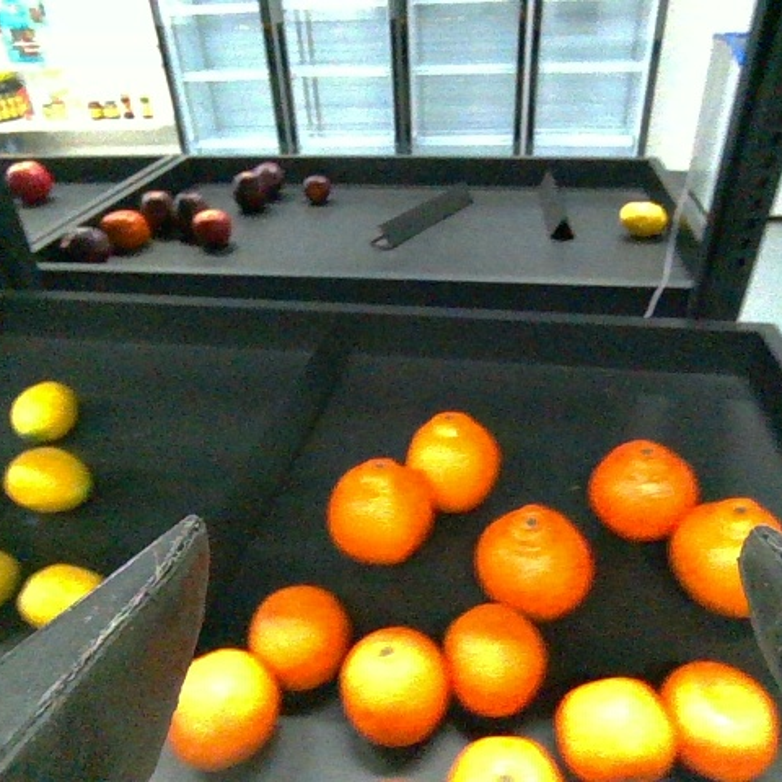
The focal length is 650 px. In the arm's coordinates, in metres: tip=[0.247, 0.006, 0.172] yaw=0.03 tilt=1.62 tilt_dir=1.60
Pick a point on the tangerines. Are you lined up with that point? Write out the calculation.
Tangerines: at (536, 557)
Where the gripper would land, going straight down: below the image
Offset right in the image: about 0.076 m
Offset up in the image: about 0.327 m
Image right, in the arm's axes = (cos(yaw), sin(yaw)) = (cos(0.03), sin(0.03)) = (1.000, 0.030)
Image up, in the arm's axes = (-sin(yaw), cos(yaw)) = (-0.030, 1.000)
Move = offset right * image right + offset up * image up = 0.076 * (1.000, 0.030) + 0.327 * (-0.030, 1.000) = (0.066, 0.329) m
New position = tip + move = (0.247, 0.006) + (0.066, 0.329) = (0.313, 0.335) m
Length of the move = sqrt(0.066^2 + 0.329^2) = 0.336 m
Lined up (within 0.02 m)? 0.336 >= 0.02, so no
